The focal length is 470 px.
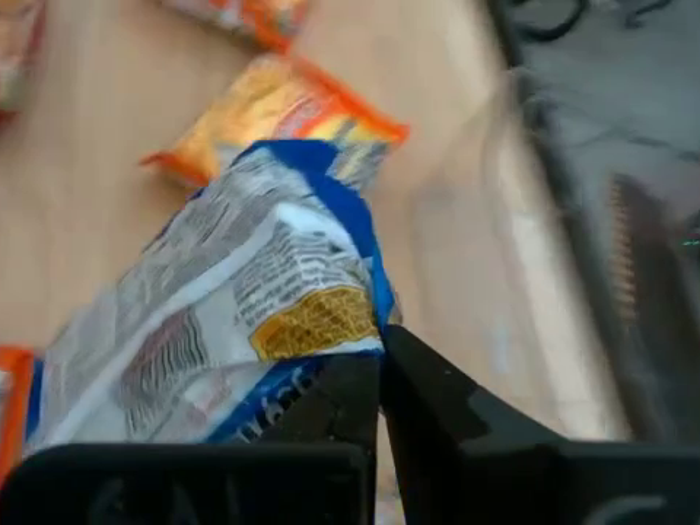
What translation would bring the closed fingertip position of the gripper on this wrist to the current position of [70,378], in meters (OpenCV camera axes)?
(-0.087, 0.015, 0.024)

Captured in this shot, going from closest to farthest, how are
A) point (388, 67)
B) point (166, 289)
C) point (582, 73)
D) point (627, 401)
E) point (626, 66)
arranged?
point (166, 289) → point (627, 401) → point (388, 67) → point (582, 73) → point (626, 66)

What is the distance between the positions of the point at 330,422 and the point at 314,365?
2.9cm

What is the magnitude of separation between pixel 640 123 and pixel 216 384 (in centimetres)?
317.3

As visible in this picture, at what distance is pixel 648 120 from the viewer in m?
2.739

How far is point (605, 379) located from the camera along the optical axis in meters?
0.352

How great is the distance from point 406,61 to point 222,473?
42.7cm

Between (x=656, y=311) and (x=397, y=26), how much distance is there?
1.940 metres

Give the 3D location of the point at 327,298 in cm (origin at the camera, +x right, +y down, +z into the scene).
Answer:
(-0.5, 0.7, 9.7)

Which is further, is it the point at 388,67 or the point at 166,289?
the point at 388,67

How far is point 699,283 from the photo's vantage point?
2183 mm

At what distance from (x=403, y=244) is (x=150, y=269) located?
203 mm

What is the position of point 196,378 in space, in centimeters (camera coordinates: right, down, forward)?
(-3.4, 2.5, 10.1)

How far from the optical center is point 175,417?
9.9cm

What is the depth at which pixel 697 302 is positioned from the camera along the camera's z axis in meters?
2.105

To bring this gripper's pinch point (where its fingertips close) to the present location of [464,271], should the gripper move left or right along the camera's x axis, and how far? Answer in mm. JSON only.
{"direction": "right", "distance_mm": 74}

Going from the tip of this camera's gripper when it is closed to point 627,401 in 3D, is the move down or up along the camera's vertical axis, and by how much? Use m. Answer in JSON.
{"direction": "down", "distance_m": 0.081}

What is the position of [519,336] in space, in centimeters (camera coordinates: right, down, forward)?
(11.7, 5.1, 33.2)

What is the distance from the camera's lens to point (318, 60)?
1.175ft

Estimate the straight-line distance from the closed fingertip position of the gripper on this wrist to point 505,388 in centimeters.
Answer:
22.5

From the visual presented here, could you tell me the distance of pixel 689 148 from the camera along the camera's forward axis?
283.1 cm

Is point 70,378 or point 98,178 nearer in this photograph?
point 70,378

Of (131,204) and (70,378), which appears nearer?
(70,378)

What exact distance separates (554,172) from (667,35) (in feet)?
13.414

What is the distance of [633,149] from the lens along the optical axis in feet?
8.200

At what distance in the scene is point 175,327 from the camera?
0.114 metres

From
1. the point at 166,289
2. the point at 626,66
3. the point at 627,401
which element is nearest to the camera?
the point at 166,289
